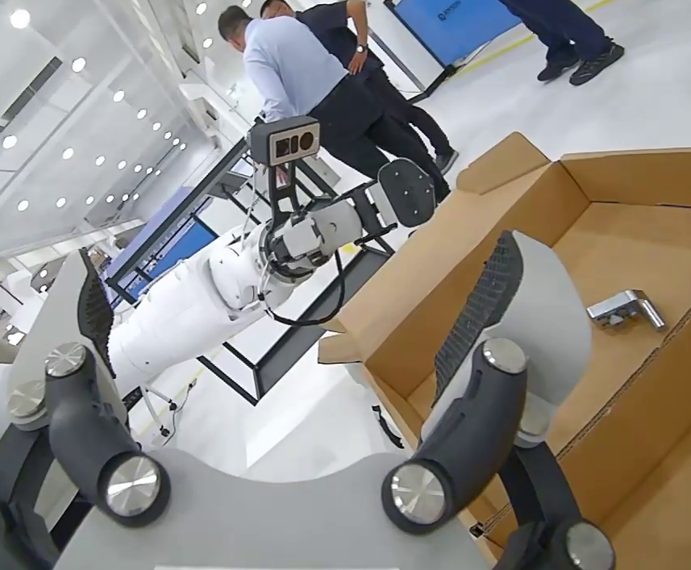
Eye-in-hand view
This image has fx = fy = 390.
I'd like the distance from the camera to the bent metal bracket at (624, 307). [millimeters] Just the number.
333
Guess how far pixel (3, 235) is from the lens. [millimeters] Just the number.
4738
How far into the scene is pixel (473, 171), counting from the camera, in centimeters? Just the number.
61.3
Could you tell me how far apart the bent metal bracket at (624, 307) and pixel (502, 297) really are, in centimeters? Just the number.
30.3
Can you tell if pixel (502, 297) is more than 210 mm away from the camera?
no
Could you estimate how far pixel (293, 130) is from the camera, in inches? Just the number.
13.6
